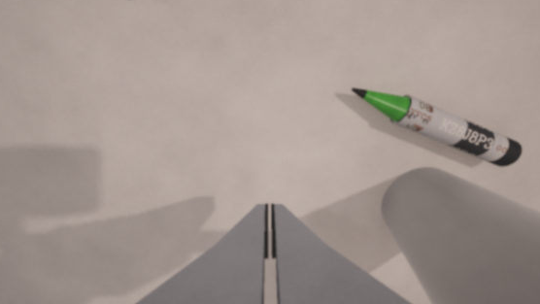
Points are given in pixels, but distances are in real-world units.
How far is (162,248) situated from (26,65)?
0.127 meters

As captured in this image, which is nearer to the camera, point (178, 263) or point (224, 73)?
point (224, 73)

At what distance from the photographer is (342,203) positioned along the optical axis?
15.7cm

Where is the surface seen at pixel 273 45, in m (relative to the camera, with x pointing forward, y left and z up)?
(0.127, -0.002, 0.055)

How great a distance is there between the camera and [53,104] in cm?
13.7

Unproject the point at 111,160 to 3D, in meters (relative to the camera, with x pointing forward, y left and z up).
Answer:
(0.147, 0.093, -0.005)

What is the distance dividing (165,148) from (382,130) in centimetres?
12.6

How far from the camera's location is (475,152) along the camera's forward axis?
13.2 centimetres

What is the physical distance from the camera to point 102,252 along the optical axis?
0.167 meters

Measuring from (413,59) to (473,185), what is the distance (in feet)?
0.230

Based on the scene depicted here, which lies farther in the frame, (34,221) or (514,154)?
(34,221)

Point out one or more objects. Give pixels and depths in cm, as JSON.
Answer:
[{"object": "marker", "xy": [444, 127], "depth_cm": 12.5}, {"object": "cup", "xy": [486, 253], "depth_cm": 8.3}]

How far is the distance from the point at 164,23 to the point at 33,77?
0.076 metres

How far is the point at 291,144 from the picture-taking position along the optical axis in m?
0.144

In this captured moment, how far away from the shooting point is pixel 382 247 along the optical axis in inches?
6.60

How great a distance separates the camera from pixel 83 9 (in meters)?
0.122

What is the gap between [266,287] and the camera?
0.584 ft
